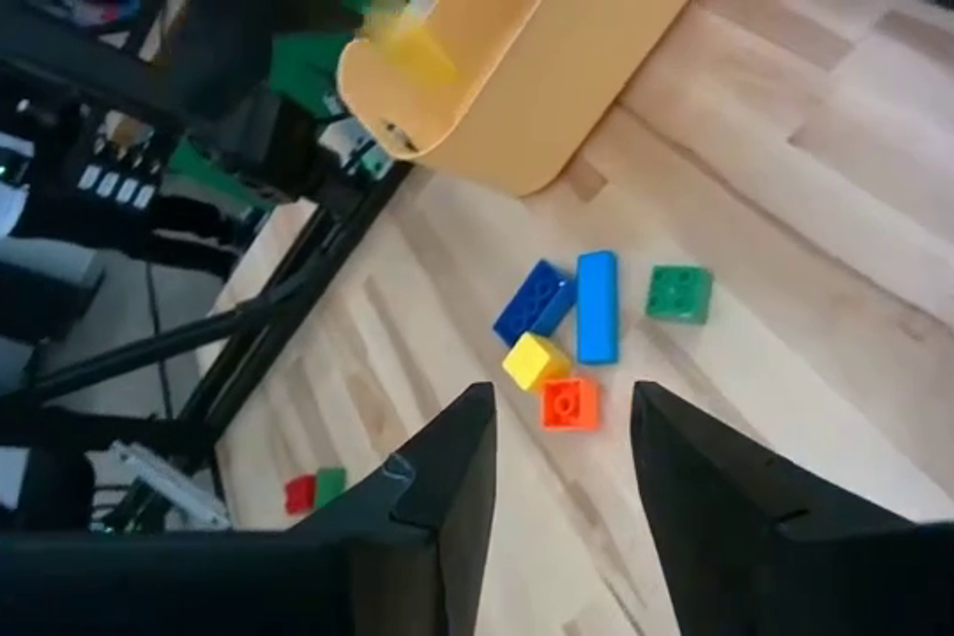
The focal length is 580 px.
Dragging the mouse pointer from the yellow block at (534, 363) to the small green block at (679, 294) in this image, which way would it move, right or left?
Right.
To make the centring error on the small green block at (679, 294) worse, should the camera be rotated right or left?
Left.
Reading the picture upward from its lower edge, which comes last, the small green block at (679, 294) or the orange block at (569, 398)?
The small green block.
